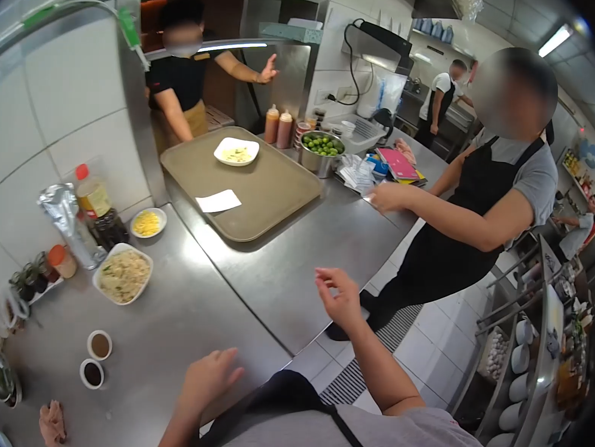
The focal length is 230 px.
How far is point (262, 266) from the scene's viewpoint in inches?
23.40

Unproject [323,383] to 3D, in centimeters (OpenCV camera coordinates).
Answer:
(17.2, 94.7, 114.0)

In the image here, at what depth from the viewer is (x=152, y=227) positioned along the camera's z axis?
580 millimetres

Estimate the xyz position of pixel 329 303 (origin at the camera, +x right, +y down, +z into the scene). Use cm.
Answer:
(5.5, 13.4, 37.4)

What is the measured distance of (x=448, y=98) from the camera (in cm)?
212.5

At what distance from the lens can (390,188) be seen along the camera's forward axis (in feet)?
2.010

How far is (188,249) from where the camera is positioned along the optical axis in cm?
58.2

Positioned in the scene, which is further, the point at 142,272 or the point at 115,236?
the point at 115,236

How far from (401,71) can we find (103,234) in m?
1.180

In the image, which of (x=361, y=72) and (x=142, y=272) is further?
(x=361, y=72)

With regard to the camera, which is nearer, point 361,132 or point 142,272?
point 142,272

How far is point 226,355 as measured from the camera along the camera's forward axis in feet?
1.121

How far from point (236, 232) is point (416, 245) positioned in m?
0.834

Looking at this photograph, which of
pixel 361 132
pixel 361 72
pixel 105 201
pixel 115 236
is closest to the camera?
pixel 105 201

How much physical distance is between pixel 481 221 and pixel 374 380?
454 millimetres

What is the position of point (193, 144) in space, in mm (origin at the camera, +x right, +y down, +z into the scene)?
(-406, -313, 821)

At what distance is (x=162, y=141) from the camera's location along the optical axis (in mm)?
1089

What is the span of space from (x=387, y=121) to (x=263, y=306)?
113.1cm

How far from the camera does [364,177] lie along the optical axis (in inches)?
33.33

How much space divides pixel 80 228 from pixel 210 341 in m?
0.442

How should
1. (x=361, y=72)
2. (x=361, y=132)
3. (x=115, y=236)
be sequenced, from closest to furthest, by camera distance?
(x=115, y=236)
(x=361, y=72)
(x=361, y=132)

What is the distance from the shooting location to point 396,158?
3.446 feet

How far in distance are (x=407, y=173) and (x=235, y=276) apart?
2.883 feet
